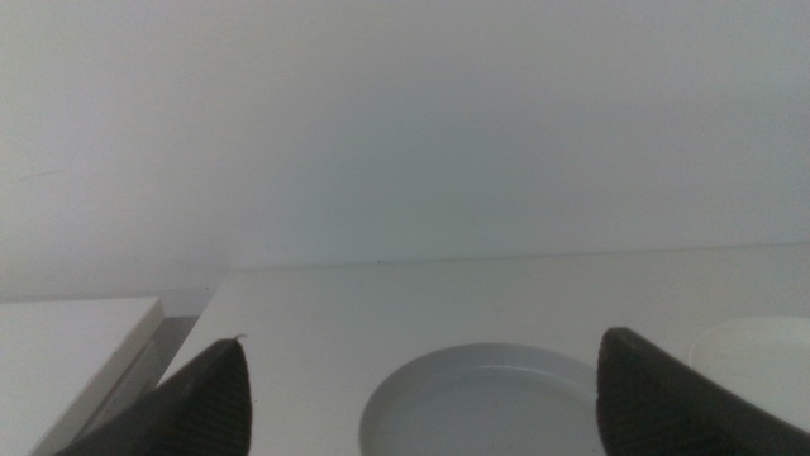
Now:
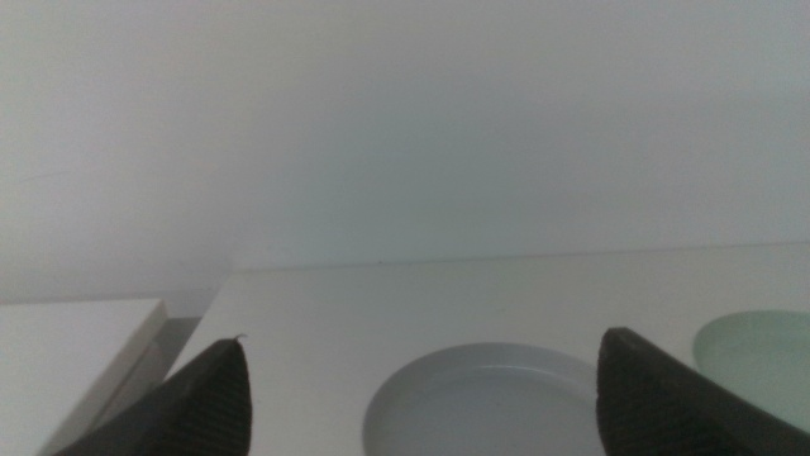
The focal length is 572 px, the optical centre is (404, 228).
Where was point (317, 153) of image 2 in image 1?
[316, 152]
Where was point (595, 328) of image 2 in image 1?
[595, 329]
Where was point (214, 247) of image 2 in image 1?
[212, 246]
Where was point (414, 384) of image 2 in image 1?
[412, 384]
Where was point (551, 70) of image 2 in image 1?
[552, 69]
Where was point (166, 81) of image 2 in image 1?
[165, 79]
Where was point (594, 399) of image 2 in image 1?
[594, 400]
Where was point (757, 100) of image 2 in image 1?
[759, 101]
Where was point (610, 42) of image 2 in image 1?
[612, 41]
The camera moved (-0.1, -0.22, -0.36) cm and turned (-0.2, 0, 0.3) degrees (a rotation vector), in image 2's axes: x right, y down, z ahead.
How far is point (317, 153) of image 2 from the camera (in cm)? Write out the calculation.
Same point in image 1: (316, 152)
Lens distortion: small
With the camera's turn undone = (316, 152) rotated by (0.2, 0, -0.3) degrees = (316, 150)
Parallax in y = 150 − 153 = -3 px, too small to triangulate
Depth ≈ 61.0 cm
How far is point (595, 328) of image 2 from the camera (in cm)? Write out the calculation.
Same point in image 1: (595, 329)
Lens distortion: small
With the camera's turn undone = (595, 329) rotated by (0.2, 0, -0.3) degrees = (595, 326)
Parallax in y = 326 − 328 = -2 px, too small to triangulate
Depth ≈ 51.1 cm
